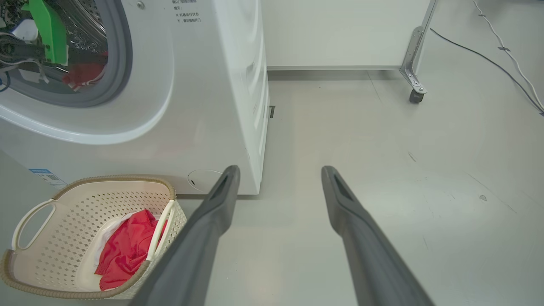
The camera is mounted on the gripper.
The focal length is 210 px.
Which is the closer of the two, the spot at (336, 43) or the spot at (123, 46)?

the spot at (123, 46)

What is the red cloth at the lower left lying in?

A laundry basket

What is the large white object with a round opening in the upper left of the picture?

It is a front-loading washing machine.

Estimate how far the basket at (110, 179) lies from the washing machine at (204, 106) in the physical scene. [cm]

approx. 30.5cm

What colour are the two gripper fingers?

Dark grey

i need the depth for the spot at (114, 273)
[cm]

approx. 35.4cm

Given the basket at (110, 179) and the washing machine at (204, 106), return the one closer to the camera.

the washing machine

